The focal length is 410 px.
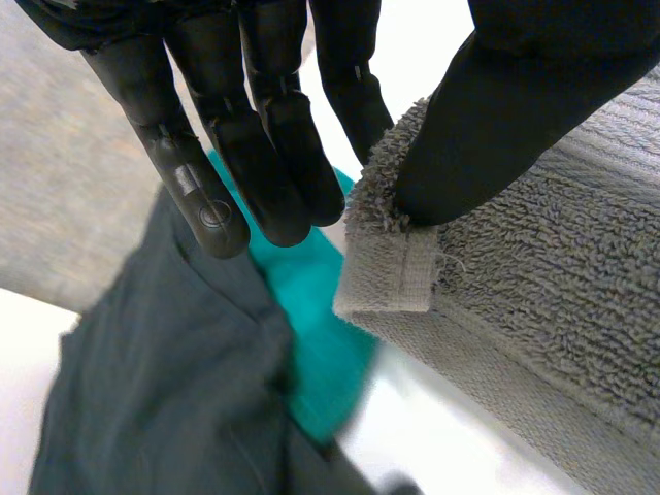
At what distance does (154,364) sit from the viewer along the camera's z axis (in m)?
0.24

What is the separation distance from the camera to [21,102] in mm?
507

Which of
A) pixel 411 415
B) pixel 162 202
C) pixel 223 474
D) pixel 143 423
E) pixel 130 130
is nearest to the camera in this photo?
pixel 223 474

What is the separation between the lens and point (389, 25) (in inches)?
17.14

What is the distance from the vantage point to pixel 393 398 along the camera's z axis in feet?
0.68

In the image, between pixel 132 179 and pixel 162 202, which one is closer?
pixel 162 202

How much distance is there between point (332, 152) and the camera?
39.5 centimetres

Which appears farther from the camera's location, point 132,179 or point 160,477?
point 132,179

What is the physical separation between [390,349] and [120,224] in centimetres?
52.0

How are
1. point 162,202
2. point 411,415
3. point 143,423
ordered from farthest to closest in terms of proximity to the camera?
1. point 162,202
2. point 143,423
3. point 411,415

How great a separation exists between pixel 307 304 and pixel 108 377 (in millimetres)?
152

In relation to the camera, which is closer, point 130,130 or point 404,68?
point 404,68

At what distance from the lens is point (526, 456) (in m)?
0.15

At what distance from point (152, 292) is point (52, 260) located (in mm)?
426

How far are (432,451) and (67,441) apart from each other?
251 mm

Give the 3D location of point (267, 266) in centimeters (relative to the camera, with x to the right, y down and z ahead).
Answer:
(-4.2, 1.0, 26.9)

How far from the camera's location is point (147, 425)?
0.23 meters

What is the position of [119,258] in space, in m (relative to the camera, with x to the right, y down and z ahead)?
(-0.323, 0.011, 0.614)

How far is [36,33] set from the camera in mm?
493

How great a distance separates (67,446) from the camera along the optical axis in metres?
0.28

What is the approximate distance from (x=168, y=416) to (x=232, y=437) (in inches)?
2.99

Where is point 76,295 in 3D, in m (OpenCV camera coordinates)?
(-0.383, 0.067, 0.604)

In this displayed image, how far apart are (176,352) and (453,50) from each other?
29.7 cm
